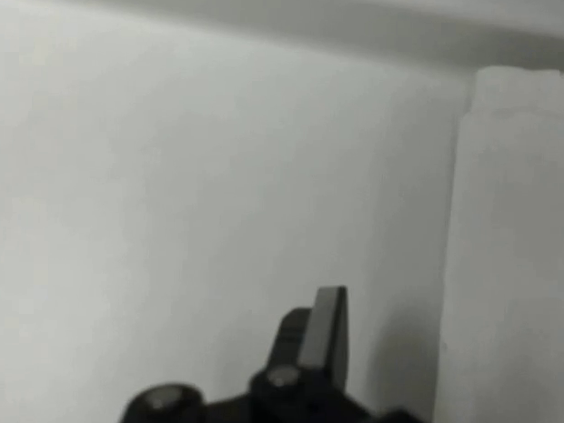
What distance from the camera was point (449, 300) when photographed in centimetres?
18.8

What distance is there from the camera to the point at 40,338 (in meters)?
0.197

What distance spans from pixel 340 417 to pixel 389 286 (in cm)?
9.0

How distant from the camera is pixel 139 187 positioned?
20.5 centimetres

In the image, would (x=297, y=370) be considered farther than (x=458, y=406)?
No

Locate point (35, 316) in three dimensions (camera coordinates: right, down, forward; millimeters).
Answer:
(-66, 29, 198)

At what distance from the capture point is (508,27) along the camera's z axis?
0.596 ft

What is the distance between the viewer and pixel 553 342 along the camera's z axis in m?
0.182

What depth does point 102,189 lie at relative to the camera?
20.6cm

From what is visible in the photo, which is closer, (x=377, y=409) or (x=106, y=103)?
(x=377, y=409)

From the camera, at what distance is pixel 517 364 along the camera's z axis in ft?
0.597

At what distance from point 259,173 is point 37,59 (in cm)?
7.5

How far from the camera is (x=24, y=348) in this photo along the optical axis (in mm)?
196

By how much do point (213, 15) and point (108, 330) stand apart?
9.7 cm

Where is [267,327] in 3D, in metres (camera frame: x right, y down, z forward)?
(-0.004, 0.033, 0.192)

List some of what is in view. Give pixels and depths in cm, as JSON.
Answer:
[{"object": "bare tray", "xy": [134, 178], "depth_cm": 20.6}]

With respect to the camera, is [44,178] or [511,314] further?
[44,178]

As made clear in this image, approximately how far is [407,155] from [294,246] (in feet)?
0.145
